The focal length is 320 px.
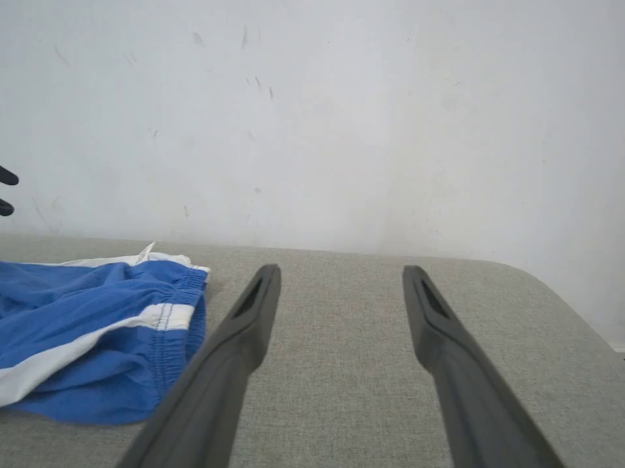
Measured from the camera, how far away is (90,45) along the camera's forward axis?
17.84 inches

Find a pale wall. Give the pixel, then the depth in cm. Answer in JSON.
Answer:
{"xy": [345, 130], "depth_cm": 48.4}

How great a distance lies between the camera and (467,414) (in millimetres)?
59

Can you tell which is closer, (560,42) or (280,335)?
(280,335)

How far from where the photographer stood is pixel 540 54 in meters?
0.407

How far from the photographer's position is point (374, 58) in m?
0.432

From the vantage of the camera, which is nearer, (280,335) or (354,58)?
(280,335)

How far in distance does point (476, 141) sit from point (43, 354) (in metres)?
0.545

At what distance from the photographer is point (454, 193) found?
0.522 m

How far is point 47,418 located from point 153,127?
0.412 metres

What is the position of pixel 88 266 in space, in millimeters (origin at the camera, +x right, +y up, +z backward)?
(-254, -37, -381)

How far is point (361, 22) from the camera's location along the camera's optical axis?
412mm

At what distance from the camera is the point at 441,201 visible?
0.531 metres

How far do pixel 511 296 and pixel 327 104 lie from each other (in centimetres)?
36.3

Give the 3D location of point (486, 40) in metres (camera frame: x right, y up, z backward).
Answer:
(0.236, 0.264, -0.407)

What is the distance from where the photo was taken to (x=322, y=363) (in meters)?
0.261

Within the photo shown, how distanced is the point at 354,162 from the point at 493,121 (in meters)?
0.220

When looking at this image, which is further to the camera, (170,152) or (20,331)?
(170,152)
